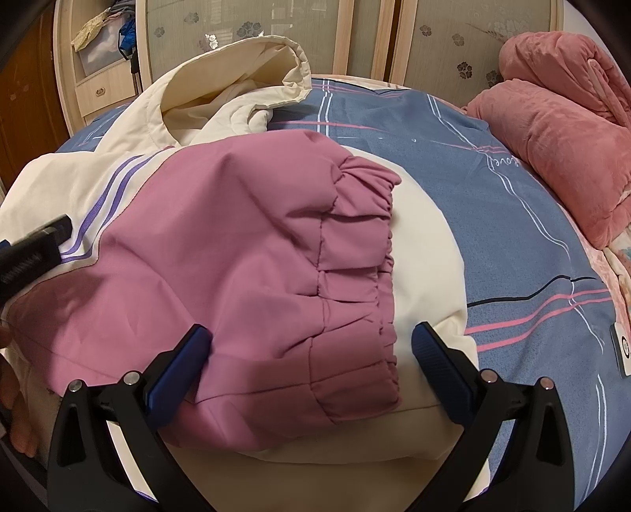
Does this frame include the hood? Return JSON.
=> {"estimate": true}
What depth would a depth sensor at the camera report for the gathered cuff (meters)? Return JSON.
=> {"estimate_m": 0.10}
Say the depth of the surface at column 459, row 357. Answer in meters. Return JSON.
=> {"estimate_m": 0.07}
